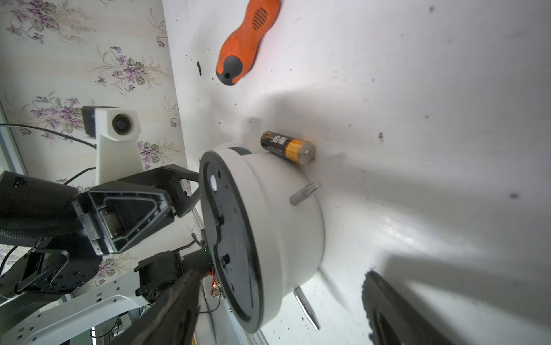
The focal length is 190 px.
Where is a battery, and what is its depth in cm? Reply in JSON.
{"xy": [297, 150], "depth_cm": 11.8}
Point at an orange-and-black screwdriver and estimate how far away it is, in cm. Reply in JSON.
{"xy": [240, 47], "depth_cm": 14.9}
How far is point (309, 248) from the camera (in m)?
0.121
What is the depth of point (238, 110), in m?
0.212
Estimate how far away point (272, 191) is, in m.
0.114
